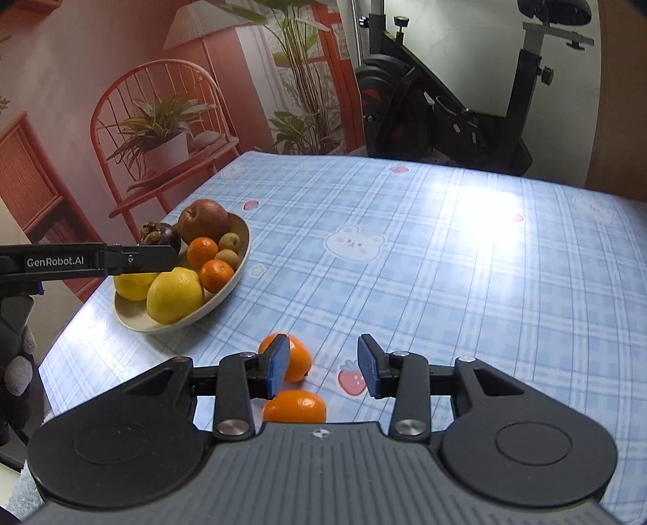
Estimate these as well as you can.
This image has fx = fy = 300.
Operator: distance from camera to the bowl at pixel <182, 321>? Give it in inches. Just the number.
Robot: 10
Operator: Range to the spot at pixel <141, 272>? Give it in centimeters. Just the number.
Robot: 18
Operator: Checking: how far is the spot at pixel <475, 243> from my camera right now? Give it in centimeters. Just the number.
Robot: 28
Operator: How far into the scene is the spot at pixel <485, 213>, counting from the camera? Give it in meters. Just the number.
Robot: 0.31
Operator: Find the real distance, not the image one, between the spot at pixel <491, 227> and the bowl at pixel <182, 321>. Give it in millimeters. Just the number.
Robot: 328
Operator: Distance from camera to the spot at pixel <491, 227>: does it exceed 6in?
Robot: Yes.
